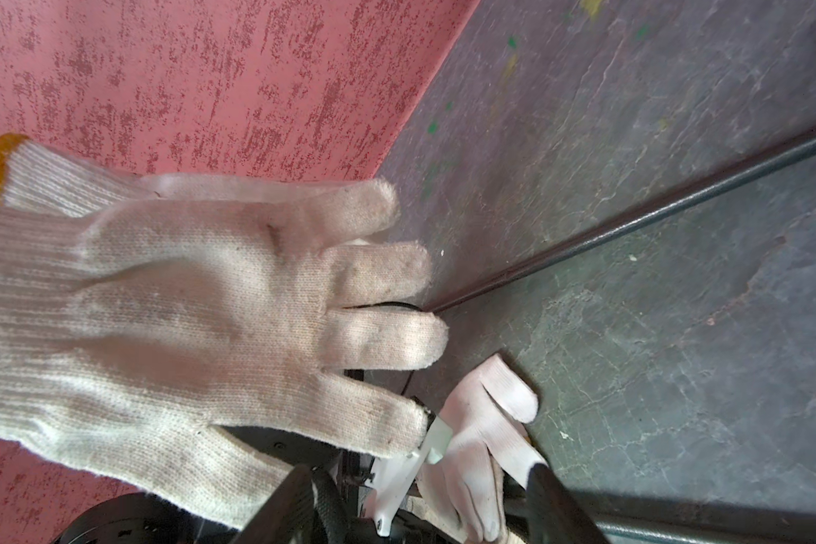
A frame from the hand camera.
Question: What's the distance between the gripper's fingertips and the white glove near (482,413) in inches? Reply in plain English.
Answer: 9.8 inches in a straight line.

